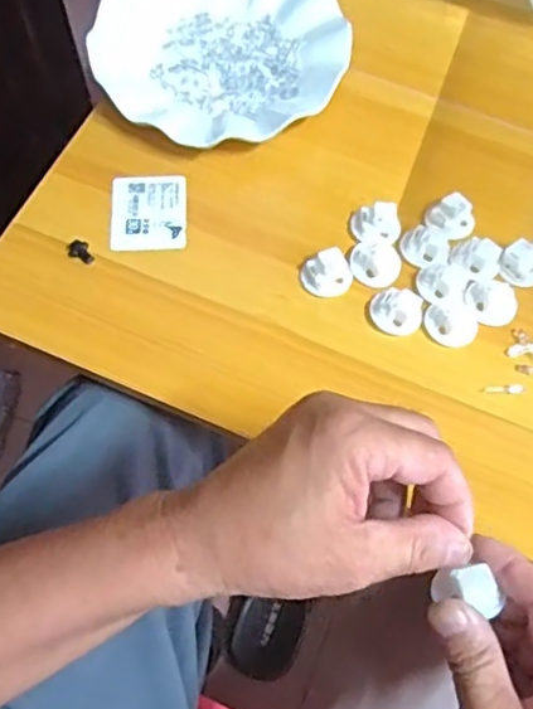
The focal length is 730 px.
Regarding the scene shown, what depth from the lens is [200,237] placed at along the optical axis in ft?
1.62

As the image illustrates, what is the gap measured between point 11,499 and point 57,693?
115 mm

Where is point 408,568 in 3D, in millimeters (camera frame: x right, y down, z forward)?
(59, 88, 296)

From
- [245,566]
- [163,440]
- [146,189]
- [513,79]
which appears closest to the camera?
[245,566]

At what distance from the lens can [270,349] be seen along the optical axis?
45.9cm

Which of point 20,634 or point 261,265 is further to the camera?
point 261,265

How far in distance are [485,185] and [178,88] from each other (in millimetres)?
232

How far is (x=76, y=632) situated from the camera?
29.4cm

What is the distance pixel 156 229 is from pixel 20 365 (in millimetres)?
511

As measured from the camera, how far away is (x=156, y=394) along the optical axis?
446mm

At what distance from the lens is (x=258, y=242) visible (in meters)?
0.49

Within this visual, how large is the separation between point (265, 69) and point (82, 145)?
14.4 centimetres

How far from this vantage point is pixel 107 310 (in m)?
0.47

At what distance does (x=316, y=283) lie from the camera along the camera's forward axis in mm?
469

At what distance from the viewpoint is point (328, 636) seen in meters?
0.82

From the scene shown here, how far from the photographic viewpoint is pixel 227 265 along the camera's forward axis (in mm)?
482

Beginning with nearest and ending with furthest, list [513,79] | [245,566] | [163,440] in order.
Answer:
[245,566]
[163,440]
[513,79]

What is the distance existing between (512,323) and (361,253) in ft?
0.35

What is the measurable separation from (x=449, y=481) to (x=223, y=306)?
0.21m

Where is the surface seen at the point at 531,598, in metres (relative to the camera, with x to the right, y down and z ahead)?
(0.115, 0.107, 0.310)

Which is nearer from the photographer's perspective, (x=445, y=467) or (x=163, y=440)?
(x=445, y=467)

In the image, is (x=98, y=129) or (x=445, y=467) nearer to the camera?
(x=445, y=467)

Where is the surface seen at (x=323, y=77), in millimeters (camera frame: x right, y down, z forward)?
(41, -199, 532)
